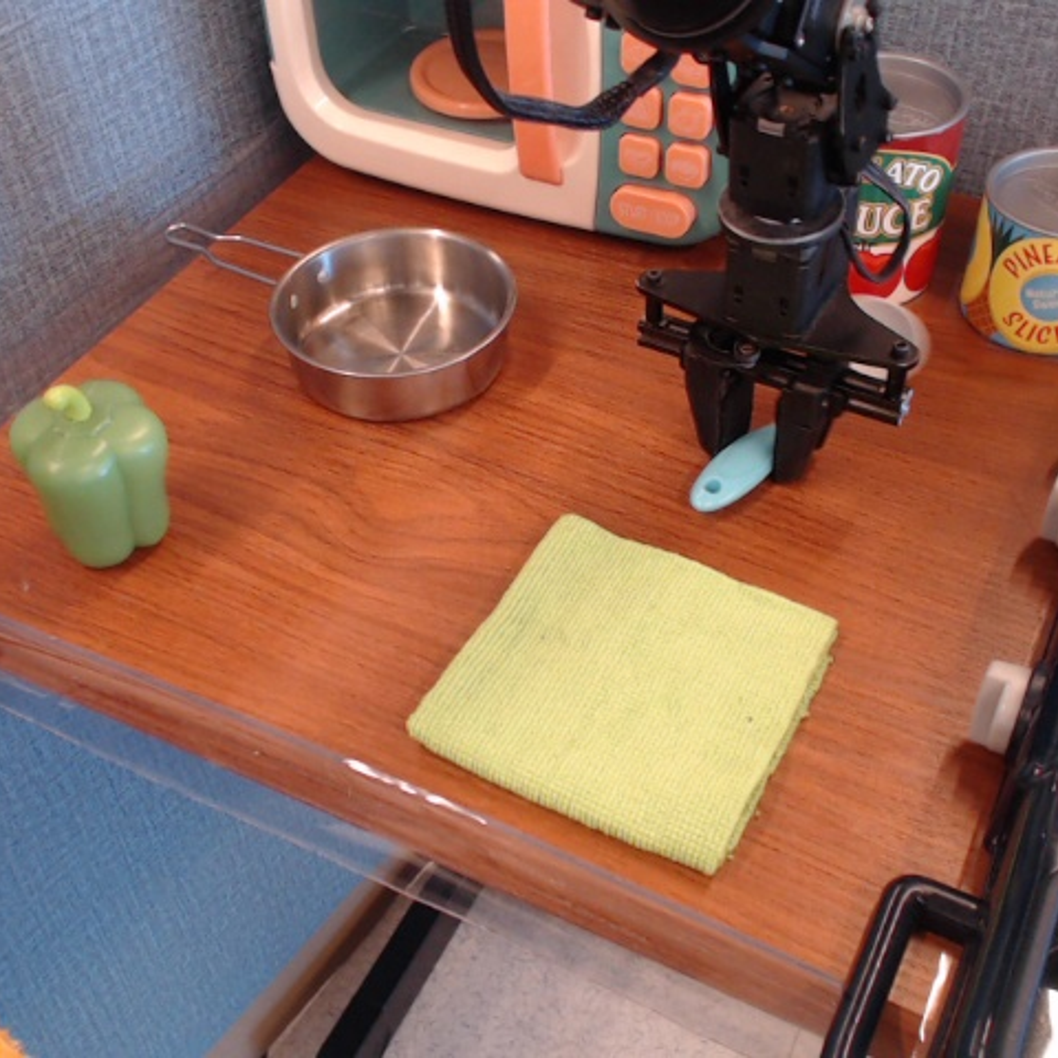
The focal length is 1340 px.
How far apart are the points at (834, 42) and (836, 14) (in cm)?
0.8
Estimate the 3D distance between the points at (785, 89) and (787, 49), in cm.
1.2
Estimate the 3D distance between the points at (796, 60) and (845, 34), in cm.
2.6
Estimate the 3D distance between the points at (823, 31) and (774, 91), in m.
0.02
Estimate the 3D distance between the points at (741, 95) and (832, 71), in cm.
2.7
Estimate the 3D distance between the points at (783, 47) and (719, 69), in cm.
4.2
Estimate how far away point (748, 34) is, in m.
0.32
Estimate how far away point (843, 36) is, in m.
0.37
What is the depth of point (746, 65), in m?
0.34
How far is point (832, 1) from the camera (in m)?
0.36
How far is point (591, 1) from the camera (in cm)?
33.9
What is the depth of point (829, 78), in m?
0.37
